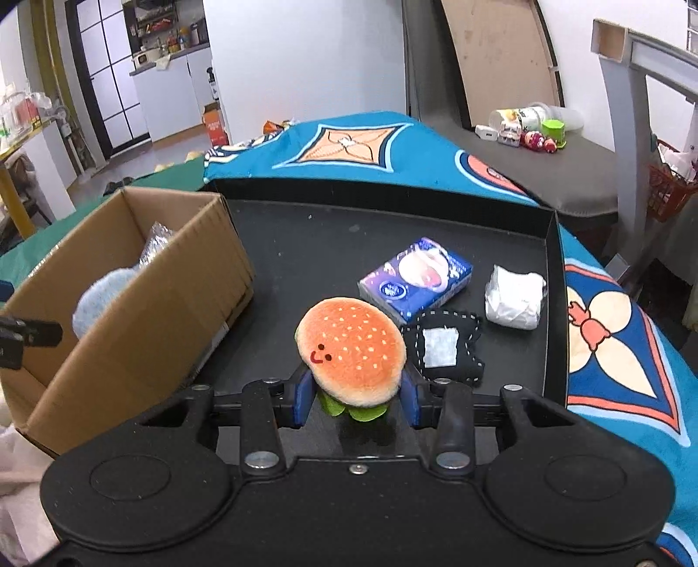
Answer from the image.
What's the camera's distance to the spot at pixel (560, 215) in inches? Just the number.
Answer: 13.7
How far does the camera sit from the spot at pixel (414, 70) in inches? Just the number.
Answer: 22.8
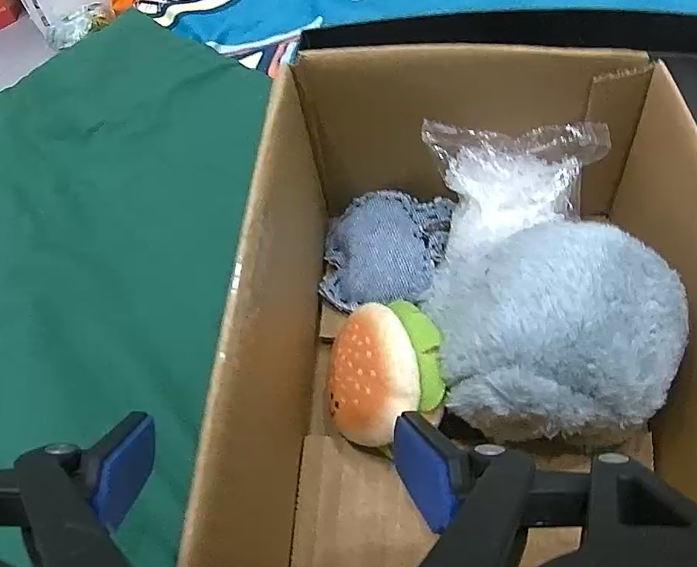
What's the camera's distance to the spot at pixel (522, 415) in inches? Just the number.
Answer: 6.2
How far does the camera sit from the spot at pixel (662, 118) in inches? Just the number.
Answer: 7.3
